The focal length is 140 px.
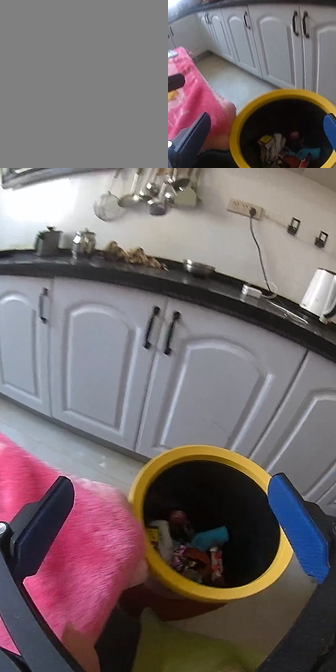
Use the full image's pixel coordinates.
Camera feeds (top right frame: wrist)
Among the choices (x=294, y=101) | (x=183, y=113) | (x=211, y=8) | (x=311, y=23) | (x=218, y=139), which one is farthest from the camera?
(x=211, y=8)

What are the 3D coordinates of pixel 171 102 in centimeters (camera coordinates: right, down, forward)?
(-26.5, 6.3, 41.4)

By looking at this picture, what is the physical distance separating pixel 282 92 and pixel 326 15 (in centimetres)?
35.9

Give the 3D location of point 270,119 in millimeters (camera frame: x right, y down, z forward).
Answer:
(58, 111, 442)

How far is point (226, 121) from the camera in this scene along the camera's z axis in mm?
328

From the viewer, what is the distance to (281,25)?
27.38 inches

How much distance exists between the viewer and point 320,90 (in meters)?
0.730

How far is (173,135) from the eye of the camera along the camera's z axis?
29.7 centimetres

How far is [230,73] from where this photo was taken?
1554 millimetres

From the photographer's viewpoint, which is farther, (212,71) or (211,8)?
(212,71)

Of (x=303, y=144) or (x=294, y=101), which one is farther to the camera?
(x=303, y=144)

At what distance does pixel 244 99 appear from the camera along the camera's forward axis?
119.7 cm

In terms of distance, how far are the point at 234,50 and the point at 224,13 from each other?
1.165 feet

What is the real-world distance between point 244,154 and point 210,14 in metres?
1.414

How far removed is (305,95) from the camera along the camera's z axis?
0.380m

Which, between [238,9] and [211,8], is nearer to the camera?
[238,9]

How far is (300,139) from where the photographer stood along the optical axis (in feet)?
1.564

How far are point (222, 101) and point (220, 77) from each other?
118.4 centimetres

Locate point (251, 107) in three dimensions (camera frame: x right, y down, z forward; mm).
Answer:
(-2, 65, 398)

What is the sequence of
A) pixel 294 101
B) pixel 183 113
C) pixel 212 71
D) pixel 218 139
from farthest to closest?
pixel 212 71
pixel 294 101
pixel 183 113
pixel 218 139

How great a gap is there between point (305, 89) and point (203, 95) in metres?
0.631

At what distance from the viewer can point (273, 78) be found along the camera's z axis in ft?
3.448

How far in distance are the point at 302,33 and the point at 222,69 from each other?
1.189 meters
